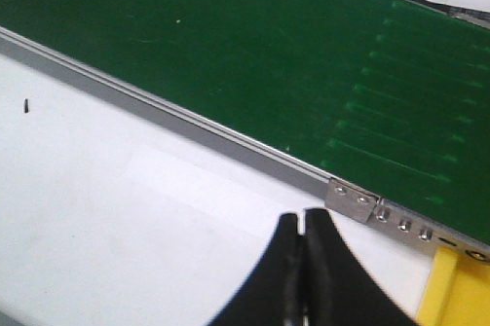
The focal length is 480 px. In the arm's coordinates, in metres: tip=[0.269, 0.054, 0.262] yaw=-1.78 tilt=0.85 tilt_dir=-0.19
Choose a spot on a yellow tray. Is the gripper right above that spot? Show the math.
Yellow tray: at (469, 307)
Where the gripper would land: (319, 320)
Error right in the image ≈ 0.105 m
Error up in the image ≈ 0.011 m
Image right, in the arm's axes = (cos(yaw), sin(yaw)) = (cos(-1.78), sin(-1.78)) = (-0.208, -0.978)
Image up, in the arm's axes = (-sin(yaw), cos(yaw)) = (0.978, -0.208)
Move = error right * image right + error up * image up = 0.105 * (-0.208, -0.978) + 0.011 * (0.978, -0.208) = (-0.011, -0.105) m
Target = tip + move = (0.269, 0.054) + (-0.011, -0.105) = (0.258, -0.051) m
Length of the move = sqrt((-0.011)^2 + (-0.105)^2) = 0.106 m
Lined up (within 0.02 m)? 0.106 >= 0.02, so no
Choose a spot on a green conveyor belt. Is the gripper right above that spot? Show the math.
Green conveyor belt: at (401, 97)
Where the gripper would land: (319, 320)
Error right in the image ≈ 0.063 m
Error up in the image ≈ 0.136 m
Image right, in the arm's axes = (cos(yaw), sin(yaw)) = (cos(-1.78), sin(-1.78)) = (-0.208, -0.978)
Image up, in the arm's axes = (-sin(yaw), cos(yaw)) = (0.978, -0.208)
Move = error right * image right + error up * image up = 0.063 * (-0.208, -0.978) + 0.136 * (0.978, -0.208) = (0.120, -0.090) m
Target = tip + move = (0.269, 0.054) + (0.120, -0.090) = (0.389, -0.036) m
Length of the move = sqrt(0.120^2 + (-0.090)^2) = 0.150 m
Lined up (within 0.02 m)? 0.150 >= 0.02, so no
